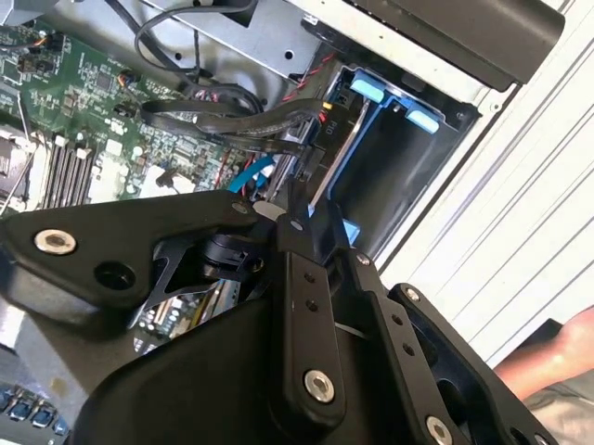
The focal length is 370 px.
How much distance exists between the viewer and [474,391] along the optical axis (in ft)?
0.289

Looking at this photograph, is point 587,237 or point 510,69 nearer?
point 510,69

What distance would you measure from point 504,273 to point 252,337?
1.280ft

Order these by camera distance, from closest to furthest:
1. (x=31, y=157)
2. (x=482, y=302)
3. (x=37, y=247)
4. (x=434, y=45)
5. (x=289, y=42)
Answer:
1. (x=37, y=247)
2. (x=434, y=45)
3. (x=289, y=42)
4. (x=31, y=157)
5. (x=482, y=302)

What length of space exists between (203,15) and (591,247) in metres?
0.414

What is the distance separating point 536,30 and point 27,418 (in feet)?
1.588

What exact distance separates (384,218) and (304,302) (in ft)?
0.517

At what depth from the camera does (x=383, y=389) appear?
76 mm

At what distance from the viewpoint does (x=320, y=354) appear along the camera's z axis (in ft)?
0.236

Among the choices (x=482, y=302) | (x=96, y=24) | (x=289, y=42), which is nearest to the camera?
(x=289, y=42)

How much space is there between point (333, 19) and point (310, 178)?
8.1cm

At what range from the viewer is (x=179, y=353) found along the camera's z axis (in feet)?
0.218

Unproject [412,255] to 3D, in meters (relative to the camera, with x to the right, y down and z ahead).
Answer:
(0.124, 0.037, 0.390)

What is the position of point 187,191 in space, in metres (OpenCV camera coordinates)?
(-0.106, -0.029, 0.358)

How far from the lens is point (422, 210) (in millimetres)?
194

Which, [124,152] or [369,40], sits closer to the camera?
[369,40]

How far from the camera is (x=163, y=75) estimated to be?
0.322 metres

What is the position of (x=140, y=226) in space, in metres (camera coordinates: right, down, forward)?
(-0.035, 0.001, 0.083)

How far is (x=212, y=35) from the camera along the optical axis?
0.226 metres

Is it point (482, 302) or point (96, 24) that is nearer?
point (96, 24)

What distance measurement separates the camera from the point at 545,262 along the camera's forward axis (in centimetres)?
38.1

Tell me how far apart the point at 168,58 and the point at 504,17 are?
10.25 inches

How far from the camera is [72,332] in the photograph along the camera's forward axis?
0.065m
